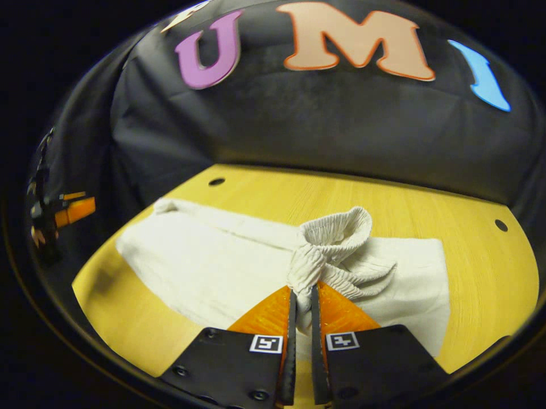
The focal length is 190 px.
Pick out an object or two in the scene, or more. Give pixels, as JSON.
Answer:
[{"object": "bunched ribbed waistband", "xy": [334, 238]}, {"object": "trousers", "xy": [203, 261]}]

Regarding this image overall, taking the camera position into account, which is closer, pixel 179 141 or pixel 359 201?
pixel 359 201

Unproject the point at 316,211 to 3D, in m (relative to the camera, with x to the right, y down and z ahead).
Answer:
(0.100, 0.017, 0.410)

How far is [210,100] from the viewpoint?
0.47m

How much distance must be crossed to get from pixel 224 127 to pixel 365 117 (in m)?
0.44

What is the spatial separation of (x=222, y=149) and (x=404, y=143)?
59.8cm

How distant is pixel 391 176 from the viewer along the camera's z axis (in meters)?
0.48

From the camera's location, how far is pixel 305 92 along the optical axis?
14.72 inches

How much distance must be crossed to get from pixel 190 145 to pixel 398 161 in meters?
0.75

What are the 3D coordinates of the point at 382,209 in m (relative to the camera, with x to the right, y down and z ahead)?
(0.263, 0.012, 0.382)

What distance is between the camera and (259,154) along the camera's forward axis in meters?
0.60

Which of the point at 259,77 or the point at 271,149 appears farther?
the point at 271,149

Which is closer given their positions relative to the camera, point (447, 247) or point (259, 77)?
point (447, 247)

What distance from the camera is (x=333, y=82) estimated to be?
324mm

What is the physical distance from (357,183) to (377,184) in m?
0.07

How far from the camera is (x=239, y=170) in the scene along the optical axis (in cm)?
69.6

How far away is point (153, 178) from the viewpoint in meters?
0.96

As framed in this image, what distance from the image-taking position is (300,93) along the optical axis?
381mm
